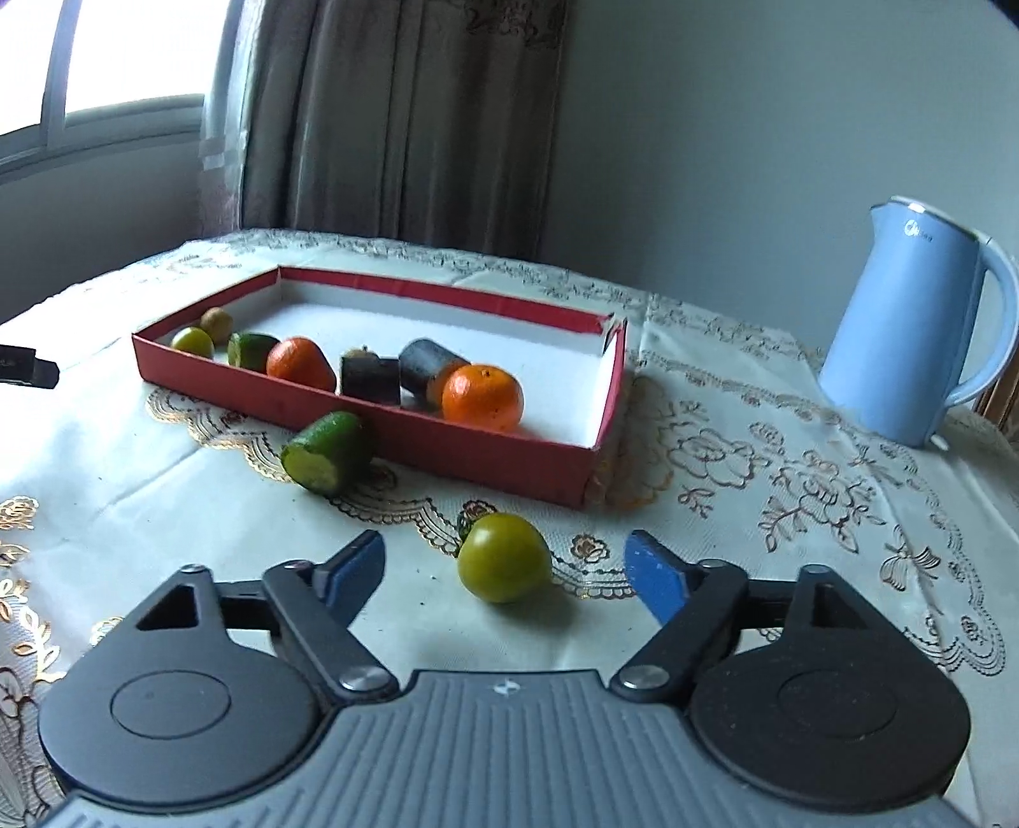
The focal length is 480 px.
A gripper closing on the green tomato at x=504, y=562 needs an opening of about 3.3 centimetres.
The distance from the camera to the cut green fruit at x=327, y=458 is 19.5 centimetres.
